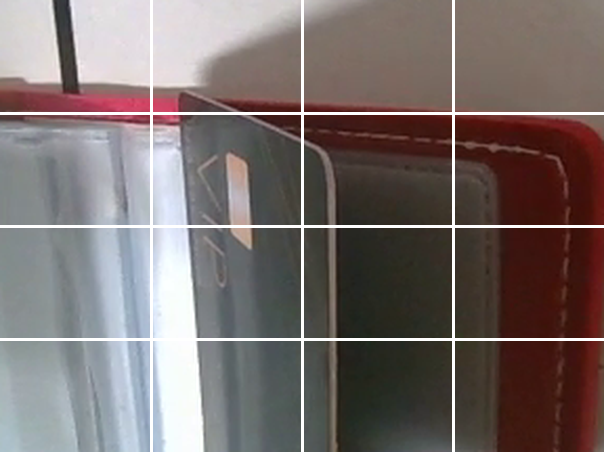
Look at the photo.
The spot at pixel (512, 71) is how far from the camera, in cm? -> ~9.9 cm.
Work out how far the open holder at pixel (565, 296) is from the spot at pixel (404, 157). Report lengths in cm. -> ~2.6 cm.
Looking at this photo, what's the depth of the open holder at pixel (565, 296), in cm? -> ~9.6 cm.
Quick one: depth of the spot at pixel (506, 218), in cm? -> ~9.7 cm.
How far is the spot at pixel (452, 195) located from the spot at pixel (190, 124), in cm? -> ~4.2 cm.
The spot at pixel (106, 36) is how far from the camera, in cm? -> ~13.2 cm.
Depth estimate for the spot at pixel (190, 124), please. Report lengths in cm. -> ~12.2 cm.
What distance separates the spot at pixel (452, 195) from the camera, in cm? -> ~10.0 cm.
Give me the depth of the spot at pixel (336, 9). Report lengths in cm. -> ~11.0 cm.
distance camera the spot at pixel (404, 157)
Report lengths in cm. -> ~10.3 cm.
